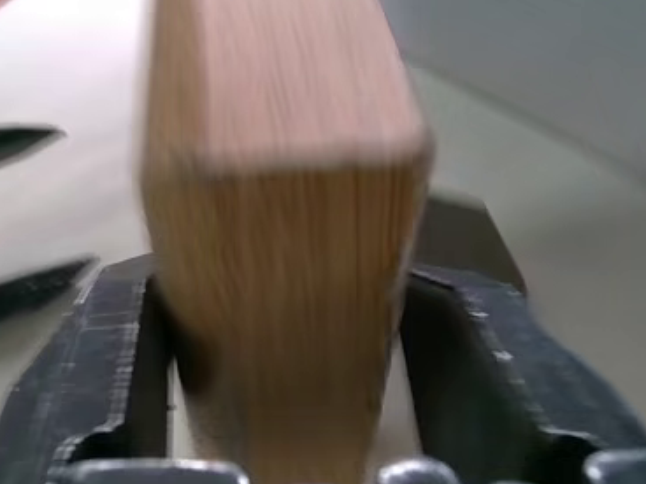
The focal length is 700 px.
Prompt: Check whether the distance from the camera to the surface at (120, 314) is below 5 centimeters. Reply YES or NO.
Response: NO

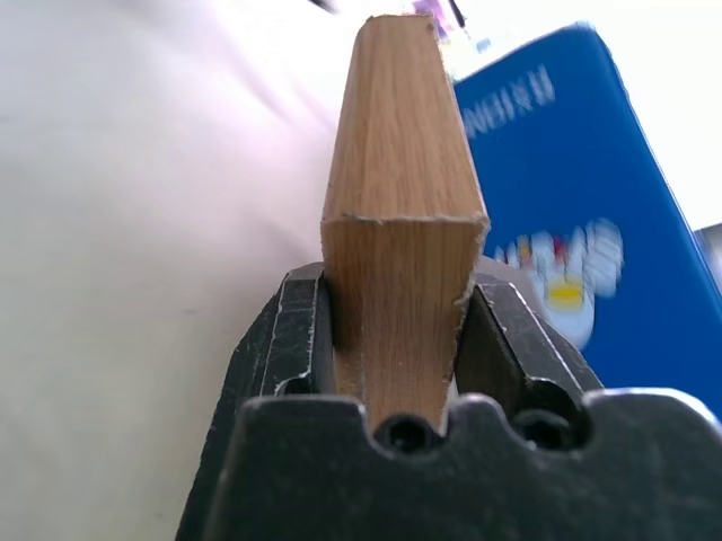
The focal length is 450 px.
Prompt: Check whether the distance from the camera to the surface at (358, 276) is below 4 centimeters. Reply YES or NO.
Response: NO

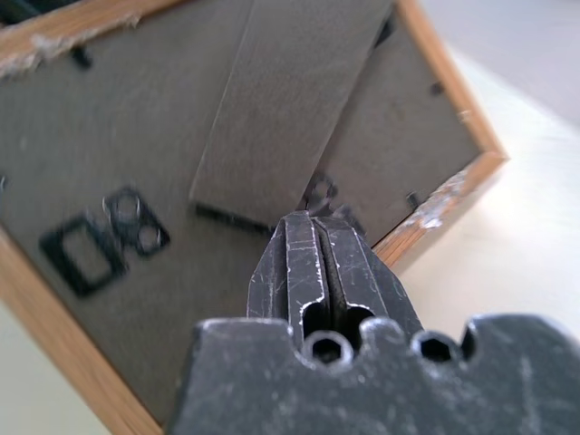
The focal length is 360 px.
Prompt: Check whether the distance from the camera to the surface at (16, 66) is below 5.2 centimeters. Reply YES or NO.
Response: NO

